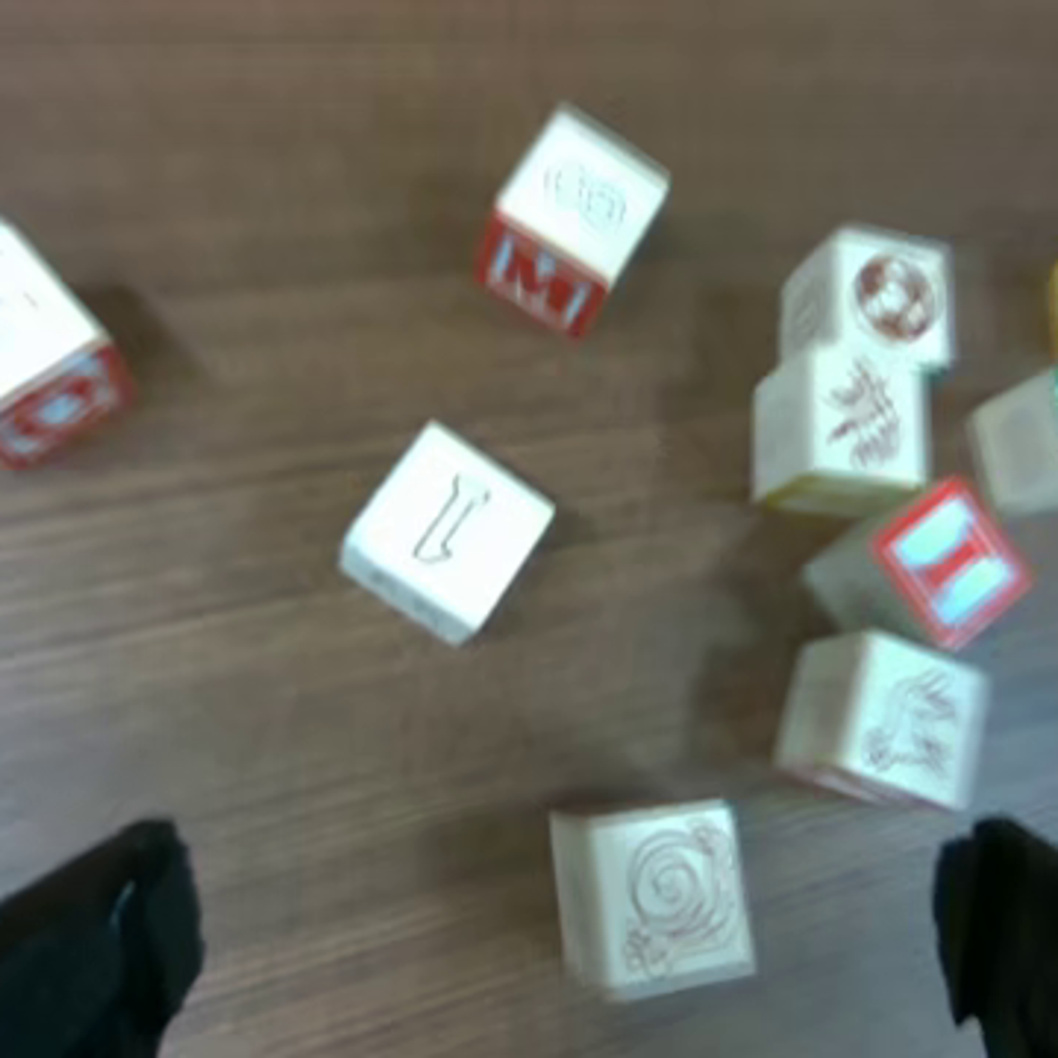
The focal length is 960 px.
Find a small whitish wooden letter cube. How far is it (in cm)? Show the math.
Location: (648, 865)
Edges: (641, 810), (663, 991)
Size in pixels = √((663 - 641)² + (991 - 810)²) = 182 px
Actual size ≈ 3.3 cm
Distance = focal length · actual size / size in pixels = 960 · 3.3 / 182 = 17.4 cm
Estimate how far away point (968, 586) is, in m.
0.21
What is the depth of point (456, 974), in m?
0.20
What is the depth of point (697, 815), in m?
0.19
